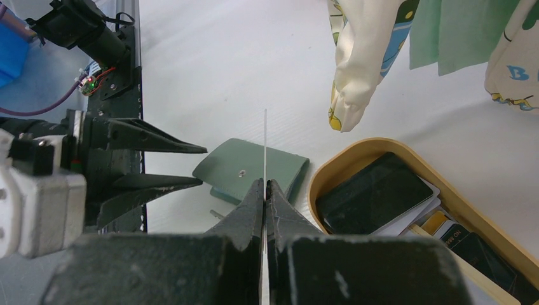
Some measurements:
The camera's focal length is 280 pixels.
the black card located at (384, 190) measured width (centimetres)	5.1
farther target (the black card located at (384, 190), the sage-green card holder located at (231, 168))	sage-green card holder
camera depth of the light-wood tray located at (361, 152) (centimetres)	25.7
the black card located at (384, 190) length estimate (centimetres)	8.9
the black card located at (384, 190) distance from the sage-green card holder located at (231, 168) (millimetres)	158
